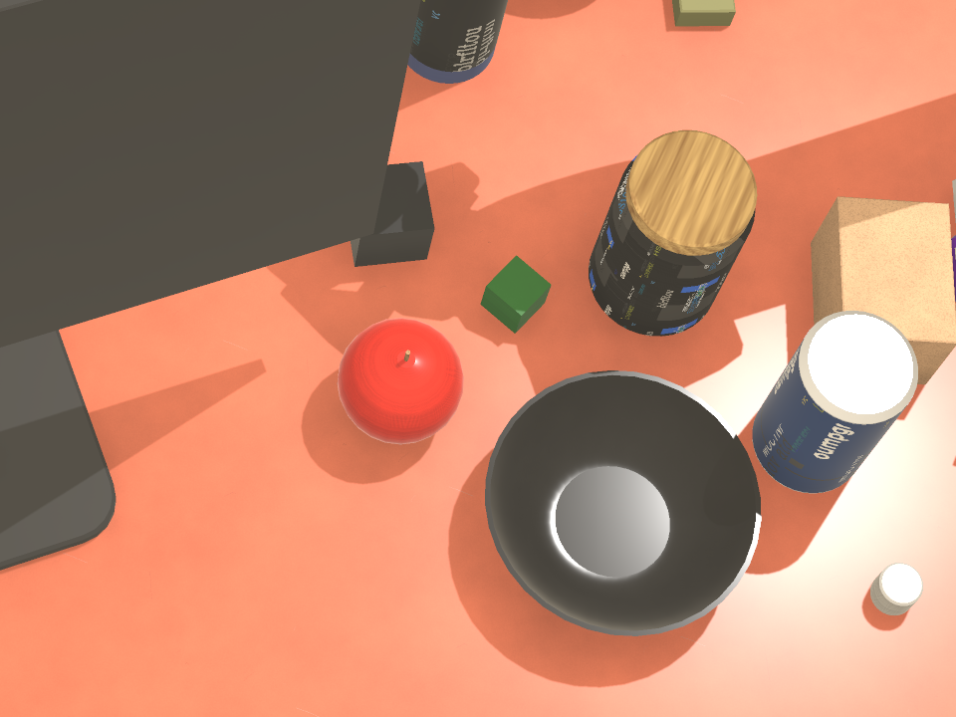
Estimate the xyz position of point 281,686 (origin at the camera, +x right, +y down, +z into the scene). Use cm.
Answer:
(-10.7, 17.9, 139.0)

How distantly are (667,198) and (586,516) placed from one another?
19.0 centimetres

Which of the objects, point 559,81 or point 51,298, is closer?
point 51,298

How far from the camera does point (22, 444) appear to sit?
1413 millimetres

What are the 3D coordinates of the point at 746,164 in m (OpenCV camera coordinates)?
(0.148, -0.107, 1.402)

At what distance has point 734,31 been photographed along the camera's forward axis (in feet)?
5.187

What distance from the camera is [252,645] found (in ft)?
4.581

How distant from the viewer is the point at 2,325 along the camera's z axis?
1.299 meters

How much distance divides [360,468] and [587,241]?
19.9cm

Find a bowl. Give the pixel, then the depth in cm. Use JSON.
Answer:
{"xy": [622, 503], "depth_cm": 145.0}

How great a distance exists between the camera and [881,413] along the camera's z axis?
1362 millimetres

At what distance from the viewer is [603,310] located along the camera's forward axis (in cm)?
149.0

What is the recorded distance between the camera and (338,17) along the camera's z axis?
113.0 cm

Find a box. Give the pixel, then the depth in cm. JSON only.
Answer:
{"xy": [889, 271], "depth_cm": 145.7}

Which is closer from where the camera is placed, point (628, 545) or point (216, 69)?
point (216, 69)

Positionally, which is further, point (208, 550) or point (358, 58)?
point (208, 550)

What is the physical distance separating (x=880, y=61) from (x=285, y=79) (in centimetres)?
54.2

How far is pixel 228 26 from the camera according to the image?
1.100 meters

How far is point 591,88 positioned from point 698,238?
0.205 meters
